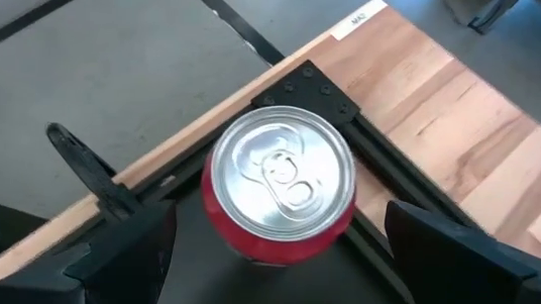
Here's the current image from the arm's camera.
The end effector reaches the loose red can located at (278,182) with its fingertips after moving 0 millimeters left, 7 millimeters up and 11 millimeters forward.
